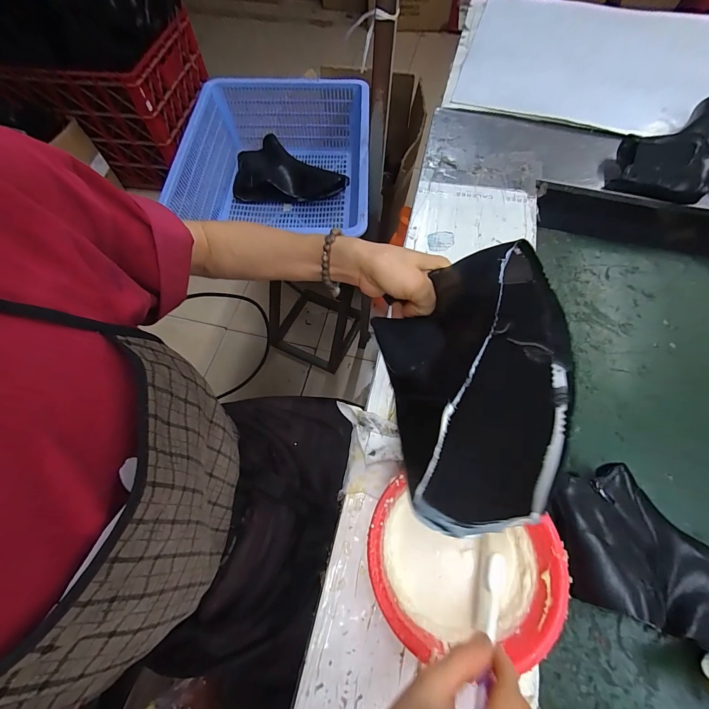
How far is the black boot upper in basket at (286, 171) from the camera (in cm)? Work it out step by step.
Endpoints: (234, 179), (348, 178)
Physical span ≈ 27.0 cm
Span in the image = √((348 - 234)² + (179 - 178)²) = 114 px
Focal length ≈ 330 px
Distance from the camera = focal length × physical span / span in the image = 330 × 27.0 / 114 = 78.2 cm
